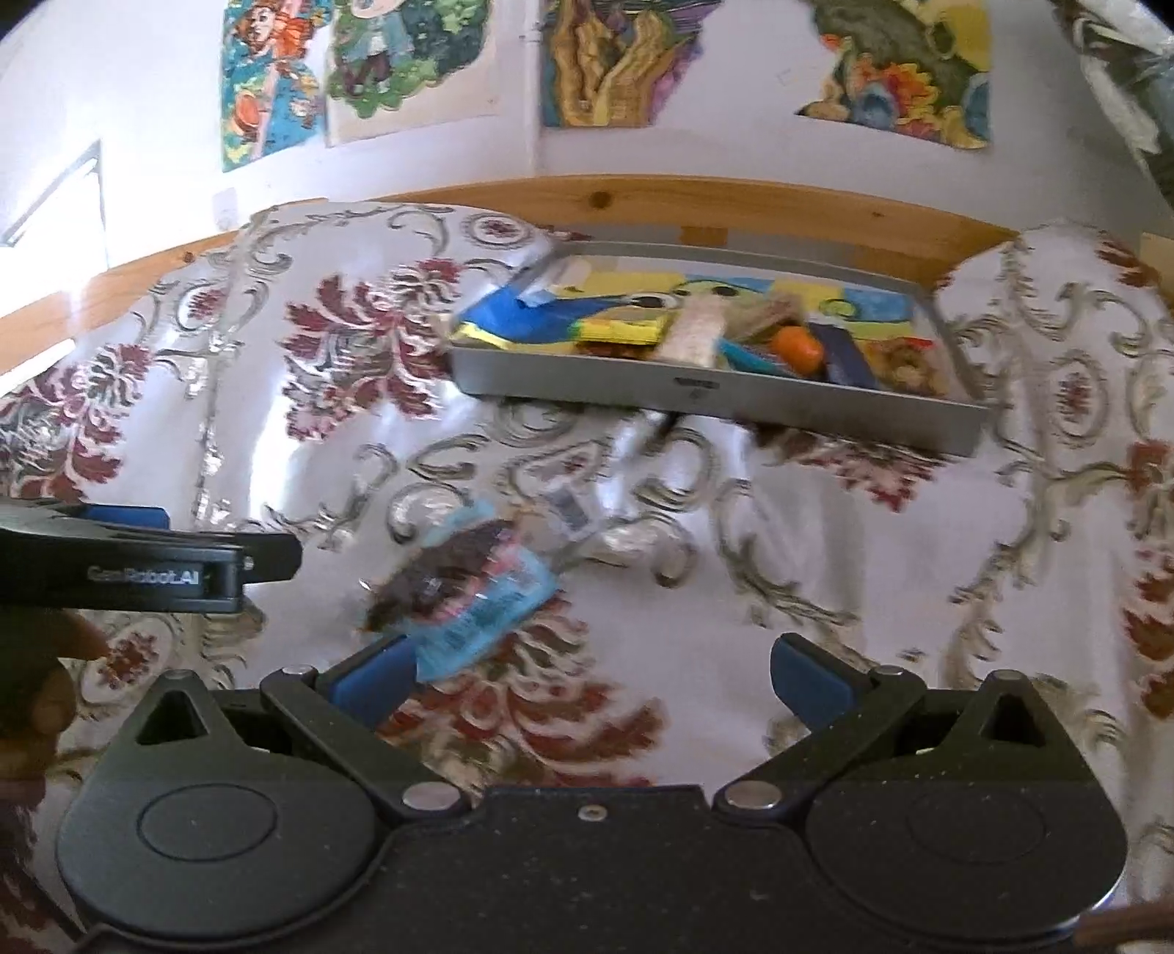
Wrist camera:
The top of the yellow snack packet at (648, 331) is 9.4 centimeters above the tabletop.
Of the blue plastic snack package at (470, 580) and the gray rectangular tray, the gray rectangular tray is taller.
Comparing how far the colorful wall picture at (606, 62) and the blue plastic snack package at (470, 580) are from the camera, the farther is the colorful wall picture.
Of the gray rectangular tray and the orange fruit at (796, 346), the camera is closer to the gray rectangular tray.
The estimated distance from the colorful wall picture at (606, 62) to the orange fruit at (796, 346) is 43.3 centimeters.
